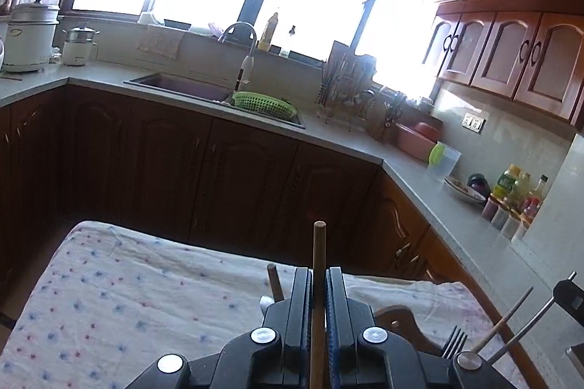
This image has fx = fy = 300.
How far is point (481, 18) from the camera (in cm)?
111.6
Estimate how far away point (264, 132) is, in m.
1.125
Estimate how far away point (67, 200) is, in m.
1.063
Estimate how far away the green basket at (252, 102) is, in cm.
128.1
